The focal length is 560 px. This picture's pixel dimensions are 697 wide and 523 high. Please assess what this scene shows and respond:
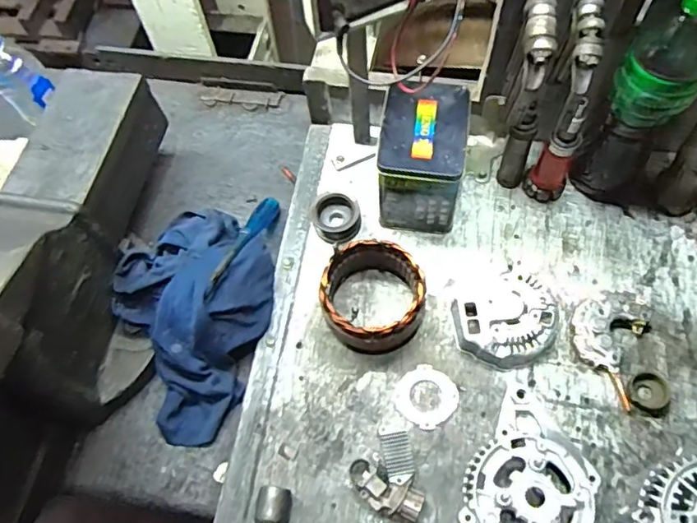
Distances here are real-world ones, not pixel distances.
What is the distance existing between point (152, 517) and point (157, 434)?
2.825 ft

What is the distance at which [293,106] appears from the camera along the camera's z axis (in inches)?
32.63

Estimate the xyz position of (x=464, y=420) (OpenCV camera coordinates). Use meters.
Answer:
(0.123, 0.168, 0.586)

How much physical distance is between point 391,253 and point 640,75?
29.9cm

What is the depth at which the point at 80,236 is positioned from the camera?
557 millimetres

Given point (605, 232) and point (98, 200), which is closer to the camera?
point (98, 200)

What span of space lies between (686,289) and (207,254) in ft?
1.80

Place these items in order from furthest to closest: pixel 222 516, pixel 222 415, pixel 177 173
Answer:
pixel 177 173, pixel 222 415, pixel 222 516

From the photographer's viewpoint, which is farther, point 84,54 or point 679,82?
point 84,54

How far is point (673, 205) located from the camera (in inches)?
25.77

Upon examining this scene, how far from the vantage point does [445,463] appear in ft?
1.87

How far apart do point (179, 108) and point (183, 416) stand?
0.47m

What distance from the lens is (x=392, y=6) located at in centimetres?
52.9

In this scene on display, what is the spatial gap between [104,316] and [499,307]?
0.44 m

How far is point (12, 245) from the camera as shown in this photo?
0.48 m

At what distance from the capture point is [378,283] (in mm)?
663

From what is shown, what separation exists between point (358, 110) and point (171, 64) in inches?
13.00

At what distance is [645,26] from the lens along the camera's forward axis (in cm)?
53.3

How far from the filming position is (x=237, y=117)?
831 mm

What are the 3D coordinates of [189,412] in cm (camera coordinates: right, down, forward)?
(-18.2, 17.2, 63.5)

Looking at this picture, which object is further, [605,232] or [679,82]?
[605,232]

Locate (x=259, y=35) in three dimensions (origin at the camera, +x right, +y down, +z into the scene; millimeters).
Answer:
(-195, -493, 1213)

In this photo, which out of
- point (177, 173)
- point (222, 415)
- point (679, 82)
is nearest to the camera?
point (679, 82)
